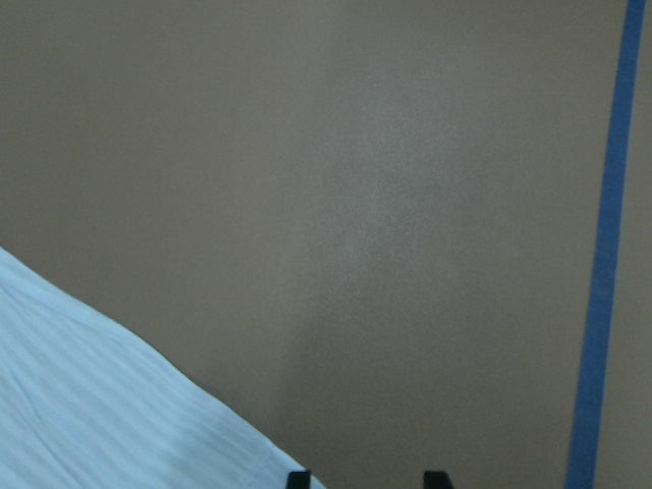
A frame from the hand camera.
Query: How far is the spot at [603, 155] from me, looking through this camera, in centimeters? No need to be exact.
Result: around 22 cm
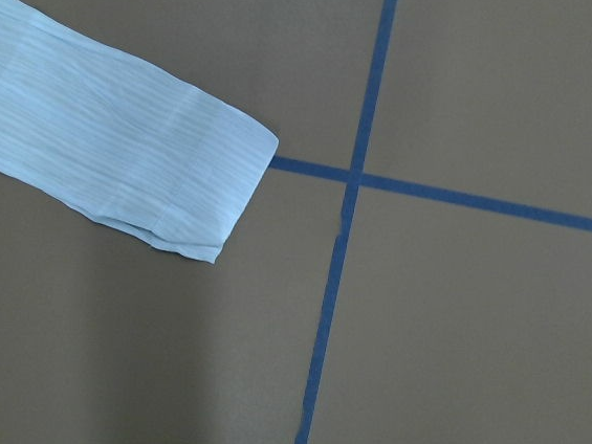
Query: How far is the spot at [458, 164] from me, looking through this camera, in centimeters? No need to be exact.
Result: around 37 cm
